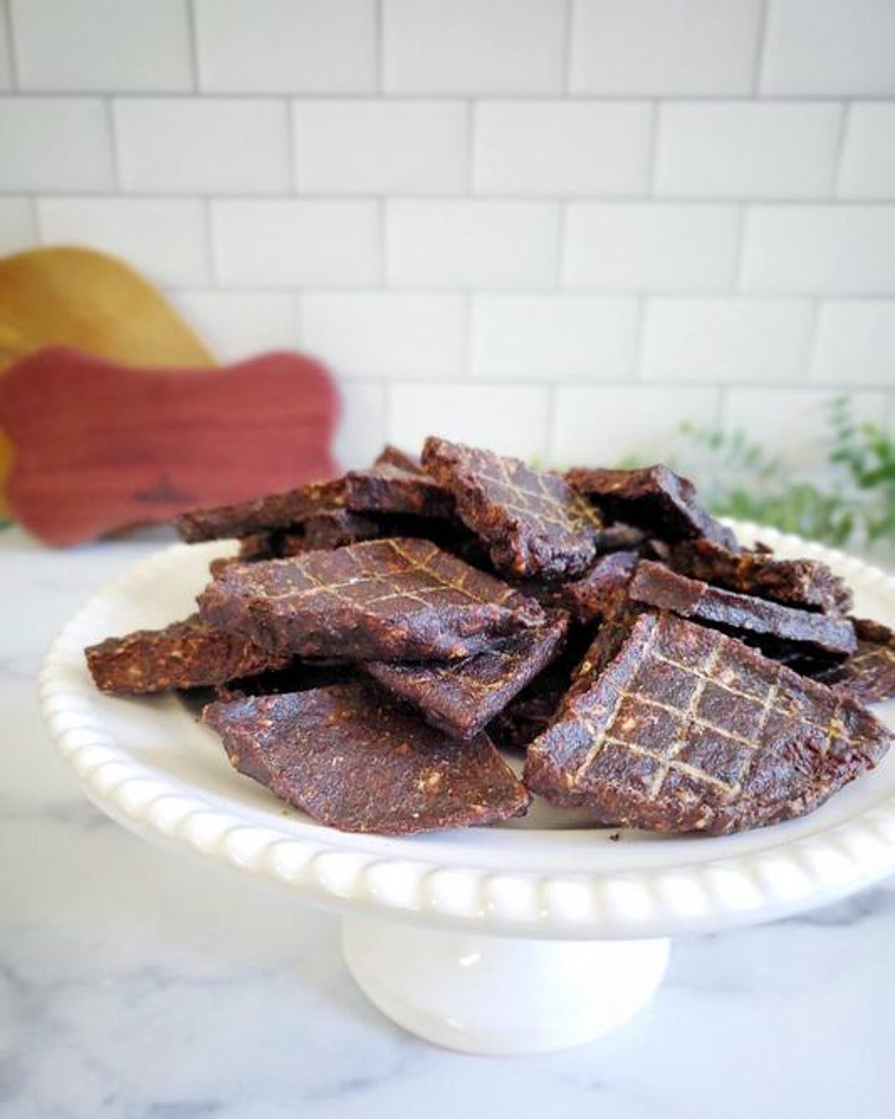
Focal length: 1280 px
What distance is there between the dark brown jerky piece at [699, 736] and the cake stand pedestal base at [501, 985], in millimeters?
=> 96 mm
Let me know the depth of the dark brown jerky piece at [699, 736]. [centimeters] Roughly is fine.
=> 33 cm
